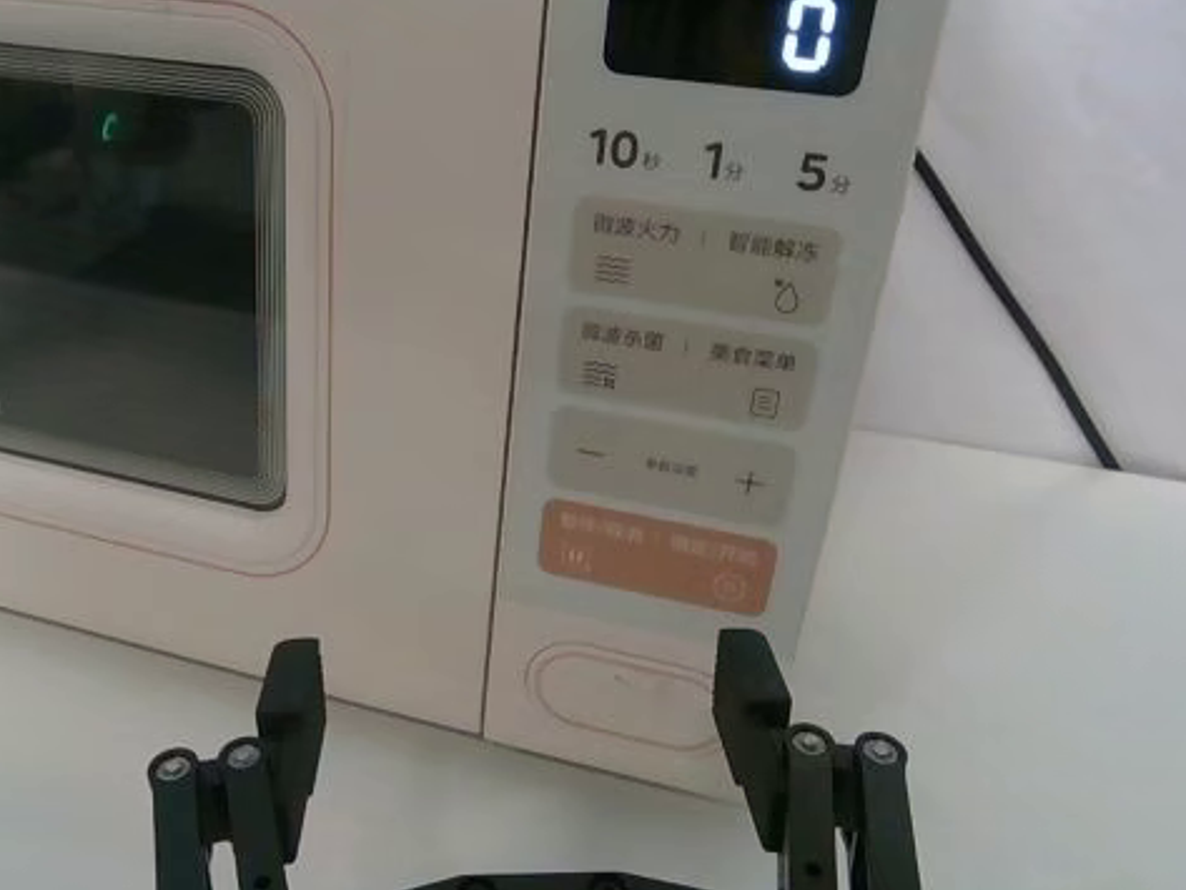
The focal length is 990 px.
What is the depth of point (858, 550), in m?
0.414
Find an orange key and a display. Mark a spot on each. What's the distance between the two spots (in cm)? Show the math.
Orange key: at (658, 560), depth ≈ 24.8 cm
Display: at (740, 26), depth ≈ 19.9 cm
Difference across the image ≈ 11.9 cm
Depth difference = 24.8 - 19.9 = 4.9 cm
Straight-line distance = √(difference across the image² + depth difference²) = √(11.9² + 4.9²) = 12.9 cm
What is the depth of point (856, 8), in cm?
19.2
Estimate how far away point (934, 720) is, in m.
0.326
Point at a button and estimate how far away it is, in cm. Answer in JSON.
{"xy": [630, 688], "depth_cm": 26.6}
